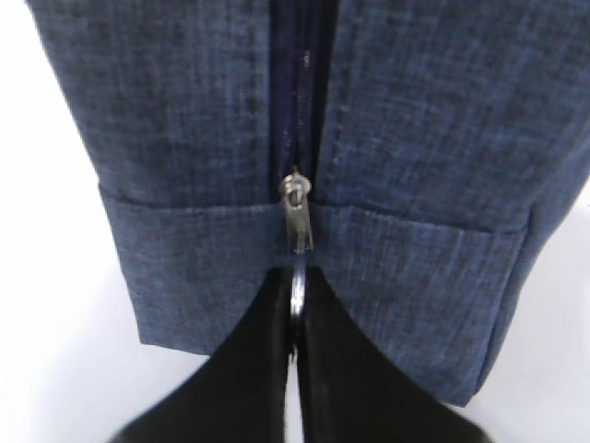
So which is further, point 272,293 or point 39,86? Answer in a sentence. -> Point 39,86 lies farther out.
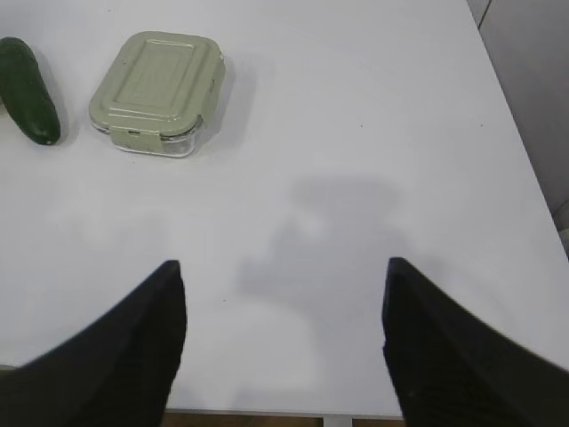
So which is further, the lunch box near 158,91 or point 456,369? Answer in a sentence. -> The lunch box near 158,91 lies farther out.
